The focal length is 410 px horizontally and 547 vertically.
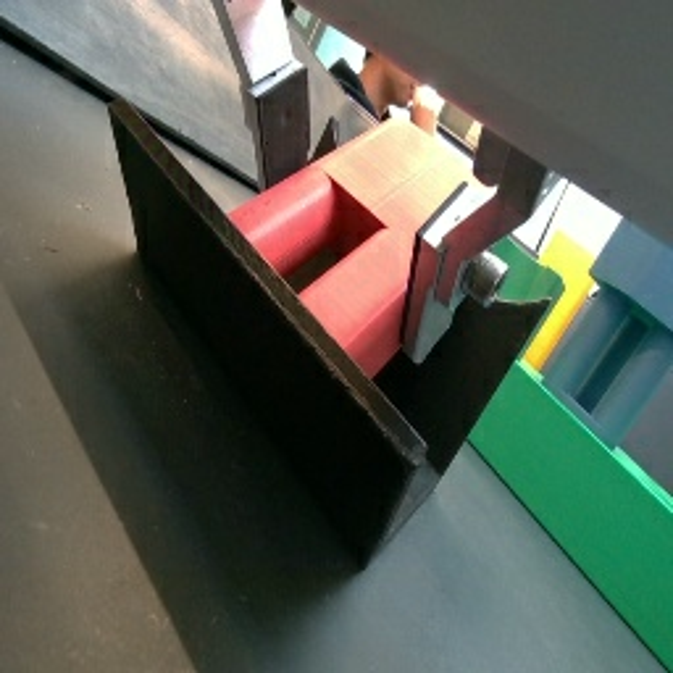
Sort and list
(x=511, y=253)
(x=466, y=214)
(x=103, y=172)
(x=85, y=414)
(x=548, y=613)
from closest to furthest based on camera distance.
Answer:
1. (x=85, y=414)
2. (x=466, y=214)
3. (x=548, y=613)
4. (x=103, y=172)
5. (x=511, y=253)

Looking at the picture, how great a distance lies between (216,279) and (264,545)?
0.174ft

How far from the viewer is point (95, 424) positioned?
0.282 feet

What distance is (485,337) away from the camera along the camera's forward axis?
0.164 m

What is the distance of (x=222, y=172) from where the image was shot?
382 mm

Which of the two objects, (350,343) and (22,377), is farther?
(350,343)

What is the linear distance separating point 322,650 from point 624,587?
0.708ft

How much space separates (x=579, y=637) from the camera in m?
0.166

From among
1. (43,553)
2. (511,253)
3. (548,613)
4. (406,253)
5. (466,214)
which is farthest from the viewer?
(511,253)

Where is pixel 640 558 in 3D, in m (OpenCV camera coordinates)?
(0.165, 0.088, 0.215)

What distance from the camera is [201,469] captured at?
0.097 m

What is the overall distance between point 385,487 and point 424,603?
0.149ft

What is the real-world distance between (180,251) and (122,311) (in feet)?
0.071

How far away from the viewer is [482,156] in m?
0.102

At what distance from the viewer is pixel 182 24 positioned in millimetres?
355

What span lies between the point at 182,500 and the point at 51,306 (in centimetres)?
5.3

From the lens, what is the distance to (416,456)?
0.078m

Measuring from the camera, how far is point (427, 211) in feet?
0.469

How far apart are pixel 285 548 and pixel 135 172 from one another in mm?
95

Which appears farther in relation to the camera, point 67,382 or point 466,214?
point 466,214

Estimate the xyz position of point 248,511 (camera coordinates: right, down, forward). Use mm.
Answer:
(-19, 31, 97)

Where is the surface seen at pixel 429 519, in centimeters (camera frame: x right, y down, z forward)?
(3.8, 5.2, 15.4)
